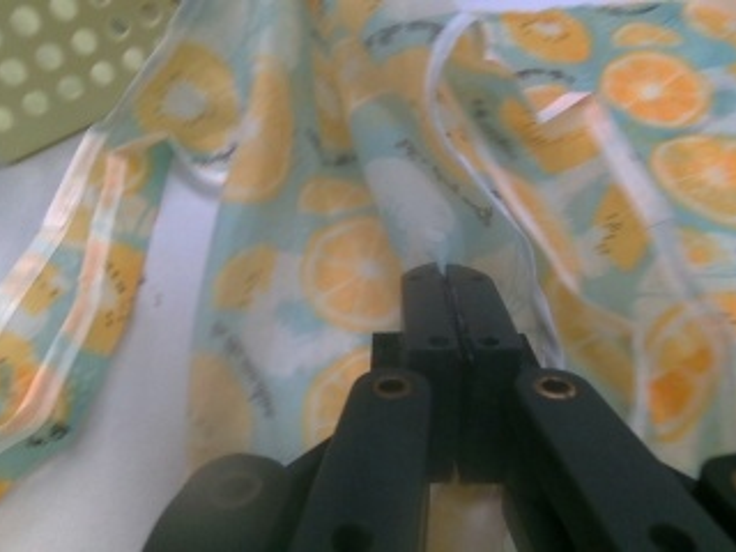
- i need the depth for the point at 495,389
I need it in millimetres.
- From the viewpoint of this photo, the point at 495,389 is 76 millimeters away.
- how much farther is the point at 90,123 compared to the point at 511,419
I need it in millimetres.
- Relative to the point at 511,419, the point at 90,123 is further back by 165 millimeters.
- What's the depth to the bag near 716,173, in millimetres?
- The distance from the camera to the bag near 716,173 is 191 millimeters.
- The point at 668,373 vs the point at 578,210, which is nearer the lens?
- In the depth comparison of the point at 668,373 and the point at 578,210, the closer one is the point at 668,373.
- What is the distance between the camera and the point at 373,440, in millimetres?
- Looking through the camera, the point at 373,440 is about 61 millimeters away.
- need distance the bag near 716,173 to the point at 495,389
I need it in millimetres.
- Straight-line distance, the bag near 716,173 to the point at 495,389: 175 millimeters.
